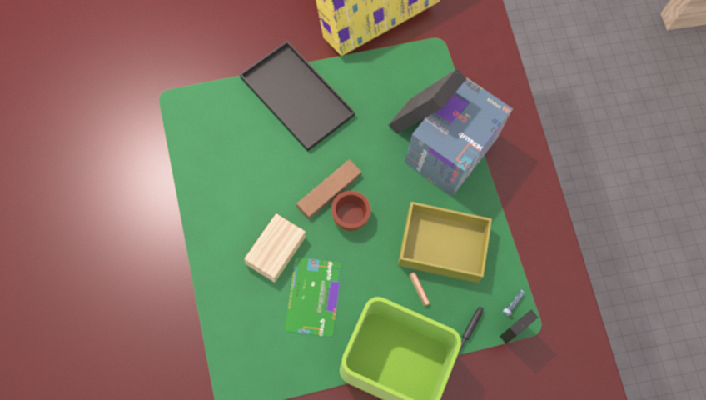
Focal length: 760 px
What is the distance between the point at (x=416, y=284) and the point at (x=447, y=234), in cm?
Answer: about 7.3 cm
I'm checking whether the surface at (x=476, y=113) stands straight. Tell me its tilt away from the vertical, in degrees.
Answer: about 90 degrees
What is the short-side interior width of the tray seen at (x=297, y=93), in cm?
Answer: about 7.3 cm
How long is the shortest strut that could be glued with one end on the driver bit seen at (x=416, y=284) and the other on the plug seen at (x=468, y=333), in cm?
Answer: about 4.9 cm
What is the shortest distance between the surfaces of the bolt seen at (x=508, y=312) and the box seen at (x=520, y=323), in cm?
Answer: about 0.9 cm
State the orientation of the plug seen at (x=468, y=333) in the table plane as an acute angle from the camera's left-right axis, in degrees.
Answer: about 60 degrees
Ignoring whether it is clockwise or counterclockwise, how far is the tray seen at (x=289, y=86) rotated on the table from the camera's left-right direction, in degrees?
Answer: about 49 degrees
